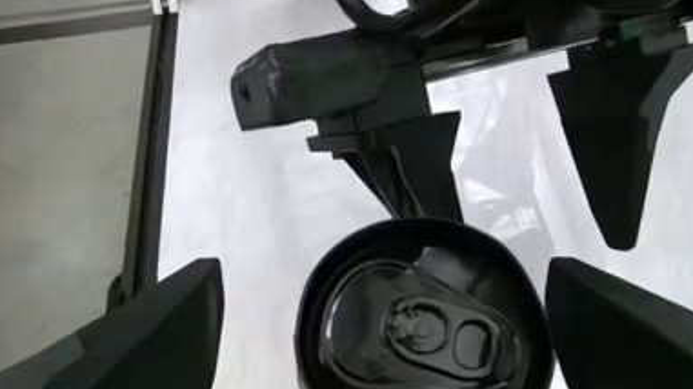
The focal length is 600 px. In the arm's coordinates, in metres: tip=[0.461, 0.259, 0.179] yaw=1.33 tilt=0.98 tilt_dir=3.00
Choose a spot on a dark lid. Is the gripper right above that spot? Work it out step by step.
Dark lid: pixel (424, 344)
Where the gripper would land: (392, 343)
Gap right in the image ≈ 0.007 m
Gap up in the image ≈ 0.000 m
Image right, in the arm's axes = (cos(yaw), sin(yaw)) = (cos(1.33), sin(1.33)) = (0.238, 0.971)
Image up, in the arm's axes = (-sin(yaw), cos(yaw)) = (-0.971, 0.238)
Move = gap right × image right + gap up × image up = 0.007 × (0.238, 0.971) + 0.000 × (-0.971, 0.238) = (0.002, 0.007) m
Target = tip + move = (0.461, 0.259) + (0.002, 0.007) = (0.463, 0.266) m
Distance to move = √(0.002² + 0.007²) = 0.007 m
Lined up (within 0.02 m)? 0.007 < 0.02, so yes
